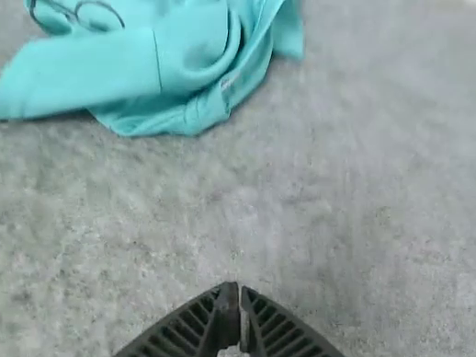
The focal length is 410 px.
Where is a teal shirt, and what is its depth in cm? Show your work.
Position in the image: (149, 64)
Edges: (4, 68), (266, 68)
Apparent size = 266 - 4 = 262 px
Actual size ~ 16.2 cm
Depth = focal length * actual size / apparent size = 410 * 16.2 / 262 = 25.4 cm
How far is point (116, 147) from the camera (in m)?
0.245
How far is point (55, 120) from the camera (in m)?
0.242
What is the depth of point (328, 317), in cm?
24.3
